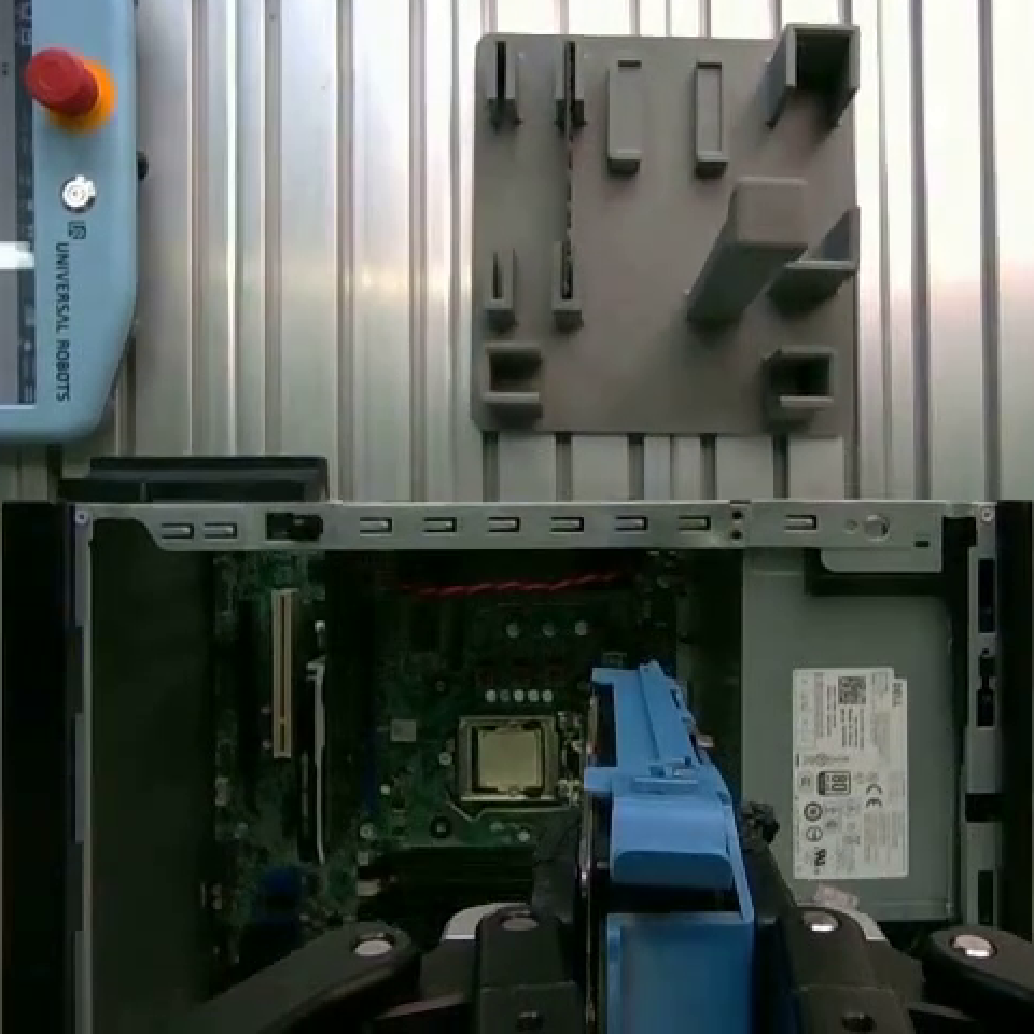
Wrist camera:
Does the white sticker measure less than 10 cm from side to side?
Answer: yes
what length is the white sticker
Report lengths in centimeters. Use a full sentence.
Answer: The actual length of the white sticker is close to 8 cm.
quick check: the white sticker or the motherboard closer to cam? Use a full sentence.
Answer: Of the white sticker and the motherboard, the lower depth value goes to the white sticker.
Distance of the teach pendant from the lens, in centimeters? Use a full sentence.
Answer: Relative to the camera, the teach pendant sits at a depth of 43 cm.
